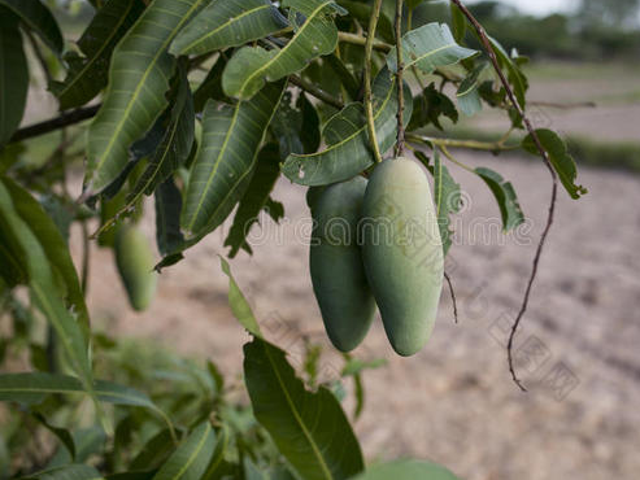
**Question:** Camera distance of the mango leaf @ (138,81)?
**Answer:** 25.4 inches or so.

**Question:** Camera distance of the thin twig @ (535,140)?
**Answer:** 27.7 inches or so.

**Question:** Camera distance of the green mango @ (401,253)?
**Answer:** 26.8 inches or so.

